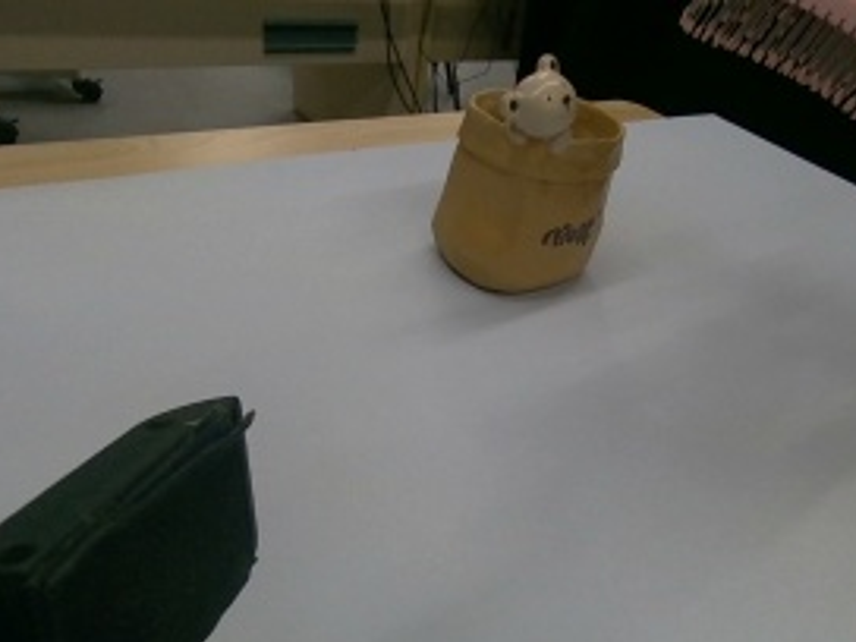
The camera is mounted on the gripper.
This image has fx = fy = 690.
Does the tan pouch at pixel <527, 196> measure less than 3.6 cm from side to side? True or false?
false

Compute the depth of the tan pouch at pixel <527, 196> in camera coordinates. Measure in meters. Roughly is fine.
0.30

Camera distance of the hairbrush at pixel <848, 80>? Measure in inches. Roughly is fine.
9

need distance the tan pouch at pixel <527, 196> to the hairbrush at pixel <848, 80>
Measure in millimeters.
130

